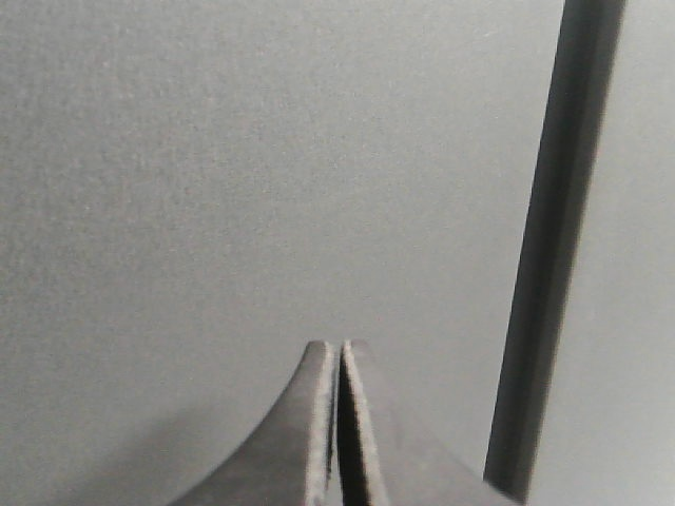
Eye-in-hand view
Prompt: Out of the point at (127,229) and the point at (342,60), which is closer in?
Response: the point at (127,229)

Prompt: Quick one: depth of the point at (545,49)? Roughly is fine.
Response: 270 millimeters

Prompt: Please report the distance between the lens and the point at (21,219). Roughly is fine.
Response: 139 millimeters

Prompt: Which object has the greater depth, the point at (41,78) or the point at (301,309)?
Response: the point at (301,309)

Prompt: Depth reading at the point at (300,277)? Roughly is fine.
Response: 204 millimeters

